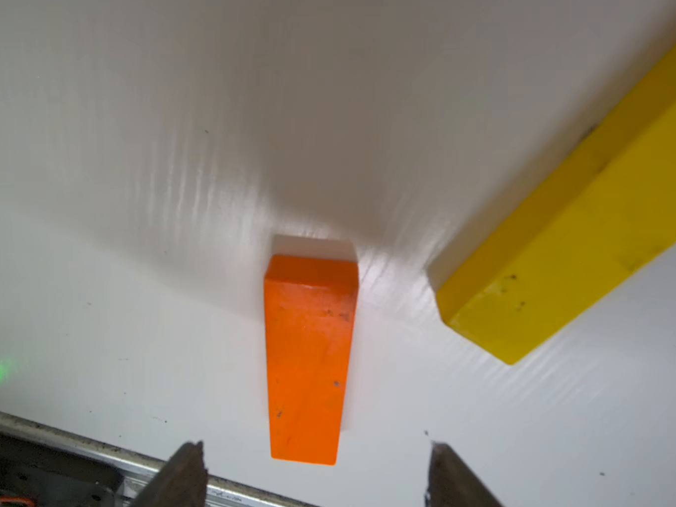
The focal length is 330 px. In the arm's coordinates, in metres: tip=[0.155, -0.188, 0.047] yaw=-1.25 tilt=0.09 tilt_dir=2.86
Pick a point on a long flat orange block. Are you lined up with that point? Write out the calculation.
Long flat orange block: pixel (307, 356)
Where the gripper would land: (319, 384)
Error right in the image ≈ -0.004 m
Error up in the image ≈ 0.012 m
Image right, in the arm's axes = (cos(yaw), sin(yaw)) = (cos(-1.25), sin(-1.25)) = (0.315, -0.949)
Image up, in the arm's axes = (-sin(yaw), cos(yaw)) = (0.949, 0.315)
Move = error right × image right + error up × image up = -0.004 × (0.315, -0.949) + 0.012 × (0.949, 0.315) = (0.010, 0.008) m
Goal = tip + move = (0.155, -0.188) + (0.010, 0.008) = (0.165, -0.180) m
Length of the move = √(0.010² + 0.008²) = 0.013 m
Lined up (within 0.02 m)? 0.013 < 0.02, so yes
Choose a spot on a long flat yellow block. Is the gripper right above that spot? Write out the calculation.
Long flat yellow block: pixel (614, 181)
Where the gripper would land: (319, 384)
Error right in the image ≈ 0.067 m
Error up in the image ≈ 0.069 m
Image right, in the arm's axes = (cos(yaw), sin(yaw)) = (cos(-1.25), sin(-1.25)) = (0.315, -0.949)
Image up, in the arm's axes = (-sin(yaw), cos(yaw)) = (0.949, 0.315)
Move = error right × image right + error up × image up = 0.067 × (0.315, -0.949) + 0.069 × (0.949, 0.315) = (0.087, -0.042) m
Goal = tip + move = (0.155, -0.188) + (0.087, -0.042) = (0.242, -0.230) m
Length of the move = √(0.087² + (-0.042)²) = 0.097 m
Lined up (within 0.02 m)? 0.097 ≥ 0.02, so no
